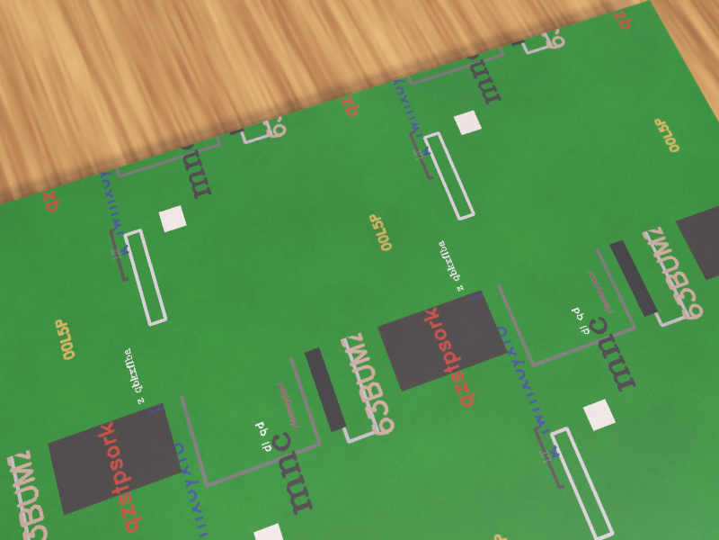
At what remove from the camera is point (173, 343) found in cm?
18.7

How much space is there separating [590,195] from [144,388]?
137 mm

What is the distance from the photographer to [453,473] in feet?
0.583

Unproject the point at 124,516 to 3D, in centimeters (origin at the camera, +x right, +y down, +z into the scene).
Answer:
(-6.0, 6.2, 17.4)

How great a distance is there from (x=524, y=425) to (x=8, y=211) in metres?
0.156

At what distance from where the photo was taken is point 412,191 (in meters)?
0.200

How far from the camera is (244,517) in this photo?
0.571 feet

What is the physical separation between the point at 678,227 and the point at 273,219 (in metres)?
0.116

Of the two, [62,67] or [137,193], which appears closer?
[137,193]

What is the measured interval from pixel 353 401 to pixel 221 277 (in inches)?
1.98

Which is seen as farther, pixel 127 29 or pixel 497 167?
pixel 127 29

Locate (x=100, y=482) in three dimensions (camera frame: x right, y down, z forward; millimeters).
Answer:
(-67, 55, 176)

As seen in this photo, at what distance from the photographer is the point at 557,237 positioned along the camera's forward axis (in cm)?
19.6

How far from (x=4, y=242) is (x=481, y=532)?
152 mm

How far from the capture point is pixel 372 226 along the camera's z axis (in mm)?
197

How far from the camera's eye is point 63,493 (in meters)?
0.175

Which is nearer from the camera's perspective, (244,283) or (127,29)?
(244,283)

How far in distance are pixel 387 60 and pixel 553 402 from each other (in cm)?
12.2

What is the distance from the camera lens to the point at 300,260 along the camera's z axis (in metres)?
0.194

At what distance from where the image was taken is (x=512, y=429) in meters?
0.181

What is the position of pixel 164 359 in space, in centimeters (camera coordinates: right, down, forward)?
(-5.3, 2.4, 18.5)
